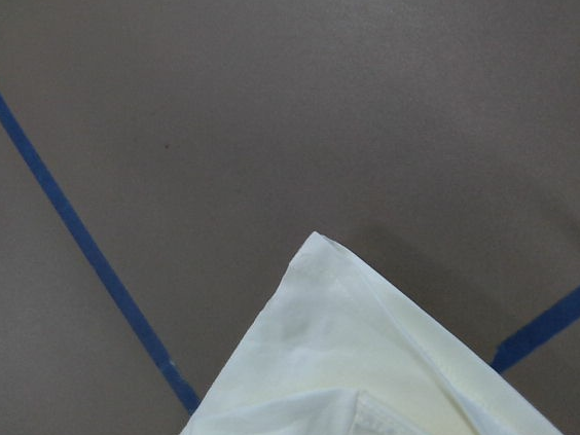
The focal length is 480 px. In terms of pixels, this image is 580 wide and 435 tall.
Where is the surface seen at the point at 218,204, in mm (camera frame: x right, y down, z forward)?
(-37, -7, 250)

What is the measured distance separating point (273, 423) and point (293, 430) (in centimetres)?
1.0

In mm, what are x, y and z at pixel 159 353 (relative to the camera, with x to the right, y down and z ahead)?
(-69, 72, 256)

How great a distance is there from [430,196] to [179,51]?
6.18 inches

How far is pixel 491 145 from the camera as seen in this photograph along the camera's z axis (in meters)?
0.208

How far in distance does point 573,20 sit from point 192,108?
0.610ft

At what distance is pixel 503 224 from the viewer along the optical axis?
0.204 meters

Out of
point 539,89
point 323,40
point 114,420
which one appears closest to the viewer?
point 539,89

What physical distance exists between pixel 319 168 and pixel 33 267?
183 millimetres

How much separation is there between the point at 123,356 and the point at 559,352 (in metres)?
0.215

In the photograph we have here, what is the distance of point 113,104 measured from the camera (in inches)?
10.86

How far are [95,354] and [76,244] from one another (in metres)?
0.063

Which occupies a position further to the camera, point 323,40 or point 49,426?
point 49,426

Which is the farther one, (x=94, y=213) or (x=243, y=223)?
(x=94, y=213)

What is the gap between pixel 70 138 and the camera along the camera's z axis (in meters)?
0.284

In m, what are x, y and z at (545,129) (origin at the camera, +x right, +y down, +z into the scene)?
(0.110, -0.038, 0.201)

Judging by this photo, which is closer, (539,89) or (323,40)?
(539,89)

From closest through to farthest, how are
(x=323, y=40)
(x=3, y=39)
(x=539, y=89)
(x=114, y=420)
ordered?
(x=539, y=89) → (x=323, y=40) → (x=114, y=420) → (x=3, y=39)

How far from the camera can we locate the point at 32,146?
294 mm

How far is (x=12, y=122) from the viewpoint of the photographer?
300 millimetres

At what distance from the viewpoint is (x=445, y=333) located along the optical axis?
0.654 ft

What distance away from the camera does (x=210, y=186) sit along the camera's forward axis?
0.828 ft

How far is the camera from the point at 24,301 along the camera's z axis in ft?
0.941
